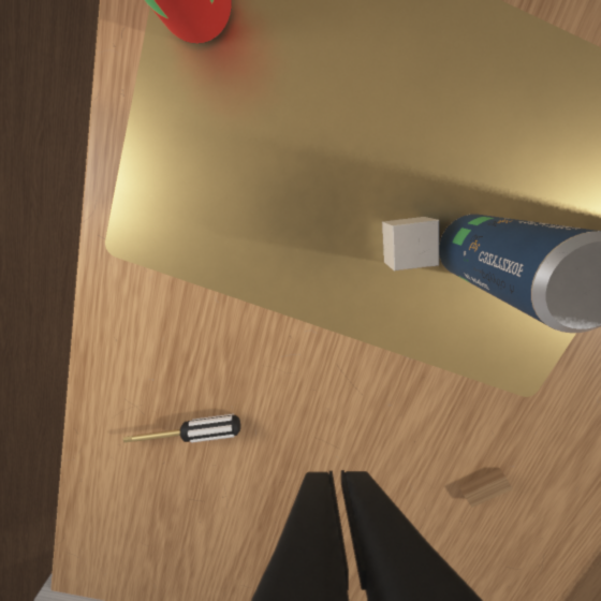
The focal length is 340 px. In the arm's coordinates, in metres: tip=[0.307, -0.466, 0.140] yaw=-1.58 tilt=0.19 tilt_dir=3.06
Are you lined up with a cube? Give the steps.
Cube: at (411, 243)
Going straight down, the gripper lands at: (312, 278)
Gap right in the picture: about 0.074 m
Gap up in the picture: about 0.037 m
Picture right, in the arm's axes = (cos(yaw), sin(yaw)) = (cos(-1.58), sin(-1.58)) = (-0.009, -1.000)
Picture up, in the arm's axes = (-sin(yaw), cos(yaw)) = (1.000, -0.009)
Move = gap right * picture right + gap up * picture up = 0.074 * (-0.009, -1.000) + 0.037 * (1.000, -0.009) = (0.036, -0.074) m
Goal = tip + move = (0.307, -0.466) + (0.036, -0.074) = (0.343, -0.540) m
Length of the move = sqrt(0.036^2 + (-0.074)^2) = 0.082 m
Lined up (within 0.02 m)? 0.082 >= 0.02, so no
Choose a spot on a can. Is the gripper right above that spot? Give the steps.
Can: at (530, 267)
Going straight down, the gripper lands at: (312, 278)
Gap right in the picture: about 0.109 m
Gap up in the picture: about 0.036 m
Picture right, in the arm's axes = (cos(yaw), sin(yaw)) = (cos(-1.58), sin(-1.58)) = (-0.009, -1.000)
Picture up, in the arm's axes = (-sin(yaw), cos(yaw)) = (1.000, -0.009)
Move = gap right * picture right + gap up * picture up = 0.109 * (-0.009, -1.000) + 0.036 * (1.000, -0.009) = (0.035, -0.109) m
Goal = tip + move = (0.307, -0.466) + (0.035, -0.109) = (0.342, -0.575) m
Length of the move = sqrt(0.035^2 + (-0.109)^2) = 0.114 m
Lined up (within 0.02 m)? 0.114 >= 0.02, so no
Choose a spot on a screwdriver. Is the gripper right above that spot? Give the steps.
Screwdriver: at (198, 429)
Going straight down, the gripper lands at: (312, 278)
Gap right in the picture: about -0.112 m
Gap up in the picture: about -0.145 m
Picture right, in the arm's axes = (cos(yaw), sin(yaw)) = (cos(-1.58), sin(-1.58)) = (-0.009, -1.000)
Picture up, in the arm's axes = (-sin(yaw), cos(yaw)) = (1.000, -0.009)
Move = gap right * picture right + gap up * picture up = -0.112 * (-0.009, -1.000) + (-0.145) * (1.000, -0.009) = (-0.144, 0.113) m
Goal = tip + move = (0.307, -0.466) + (-0.144, 0.113) = (0.163, -0.353) m
Length of the move = sqrt((-0.144)^2 + 0.113^2) = 0.183 m
Lined up (within 0.02 m)? 0.183 >= 0.02, so no
